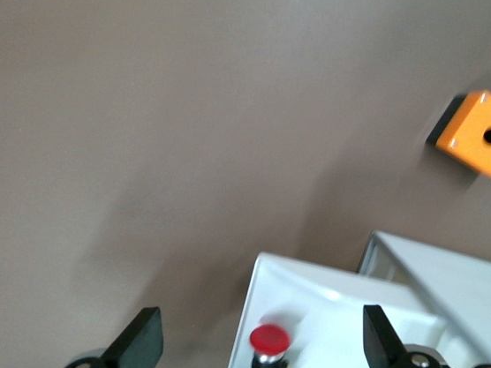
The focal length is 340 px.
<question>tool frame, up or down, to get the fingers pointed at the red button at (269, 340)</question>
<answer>For pointing at the red button at (269, 340), the required vertical shift in the end effector's frame is down.</answer>
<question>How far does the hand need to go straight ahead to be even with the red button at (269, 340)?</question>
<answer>The approach depth from the fingertips to the red button at (269, 340) is about 14.0 centimetres.</answer>
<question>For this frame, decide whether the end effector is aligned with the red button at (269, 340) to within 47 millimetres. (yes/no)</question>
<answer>No.</answer>
